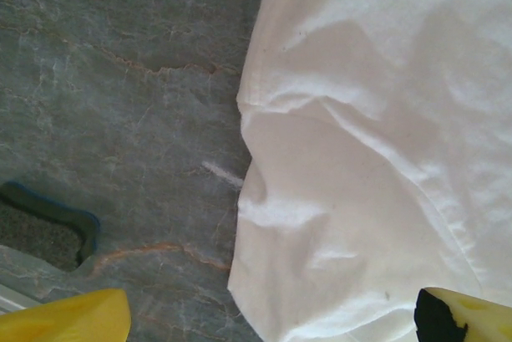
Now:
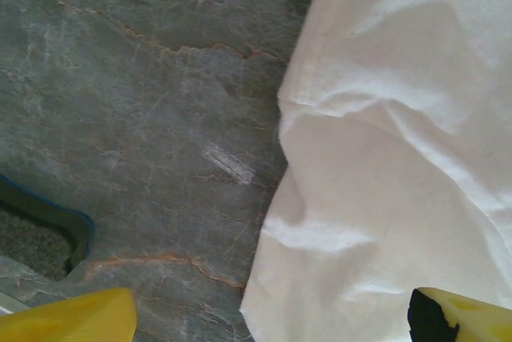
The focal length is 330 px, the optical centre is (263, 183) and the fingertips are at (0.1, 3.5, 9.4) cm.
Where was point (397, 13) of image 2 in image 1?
[316, 31]
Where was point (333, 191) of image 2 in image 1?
[288, 174]
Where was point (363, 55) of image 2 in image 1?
[295, 64]
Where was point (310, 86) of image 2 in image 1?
[258, 90]
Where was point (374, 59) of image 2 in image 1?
[304, 66]
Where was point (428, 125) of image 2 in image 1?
[357, 115]
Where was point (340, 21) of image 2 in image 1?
[274, 40]
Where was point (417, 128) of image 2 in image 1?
[349, 117]
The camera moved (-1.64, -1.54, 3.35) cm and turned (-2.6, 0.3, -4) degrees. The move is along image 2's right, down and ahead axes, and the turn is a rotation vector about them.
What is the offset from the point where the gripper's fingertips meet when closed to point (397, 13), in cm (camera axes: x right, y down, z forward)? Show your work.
In image 1: (316, 31)
Lens distortion: small
Without the rotation = (316, 31) rotated by (2.6, -0.3, 4) degrees = (327, 17)
Parallax in x = 327 - 397 = -70 px
Pixels from centre = 327 - 263 = 64 px
Depth = (focal length · move right - pixels from centre · move ahead) / parallax = (330 · (-1.64) - 64 · 3.35) / (-70) = (-541.2 - 214.4) / (-70) = -755.6 / (-70) = 10.8 cm
Right of the camera = (x - centre x) · depth / focal length = (397 - 263) · 10.8 / 330 = 4.4 cm
Down from the camera = (y - centre y) · depth / focal length = (13 - 183) · 10.8 / 330 = -5.6 cm
From the fingertips = (right, down, depth) - fingertips = (4.4, -5.6, 10.8) - (0.1, 3.5, 9.4) = (4.3, -9.1, 1.4) cm
Is that point where the fingertips would close? no
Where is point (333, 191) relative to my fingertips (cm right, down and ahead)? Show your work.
In image 1: (288, 174)
Lens distortion: small
Without the rotation = (288, 174) rotated by (2.6, -0.3, 4) degrees = (287, 161)
Parallax in x = 287 - 333 = -46 px
Pixels from centre = 287 - 263 = 24 px
Depth = (focal length · move right - pixels from centre · move ahead) / parallax = (330 · (-1.64) - 24 · 3.35) / (-46) = (-541.2 - 80.4) / (-46) = -621.6 / (-46) = 13.5 cm
Right of the camera = (x - centre x) · depth / focal length = (333 - 263) · 13.5 / 330 = 2.9 cm
Down from the camera = (y - centre y) · depth / focal length = (191 - 183) · 13.5 / 330 = 0.3 cm
From the fingertips = (right, down, depth) - fingertips = (2.9, 0.3, 13.5) - (0.1, 3.5, 9.4) = (2.8, -3.2, 4.1) cm
Is that point where the fingertips would close? no
